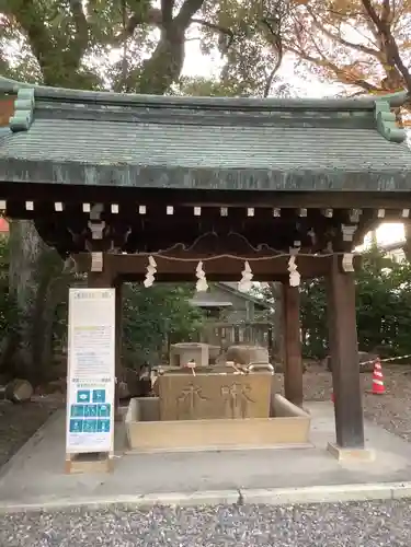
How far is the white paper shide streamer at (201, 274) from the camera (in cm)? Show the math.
Endpoints: (201, 261), (201, 291)
True size ≈ 32.3 cm
Size in pixels = 291 - 261 = 30 px
Focal length ≈ 490 px
Distance = focal length · true size / size in pixels = 490 · 32.3 / 30 = 527.6 cm
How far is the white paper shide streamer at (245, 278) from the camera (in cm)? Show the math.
Endpoints: (248, 262), (239, 290)
True size ≈ 32.4 cm
Size in pixels = √((248 - 239)² + (290 - 262)²) = 29 px
Distance = focal length · true size / size in pixels = 490 · 32.4 / 29 = 547.4 cm
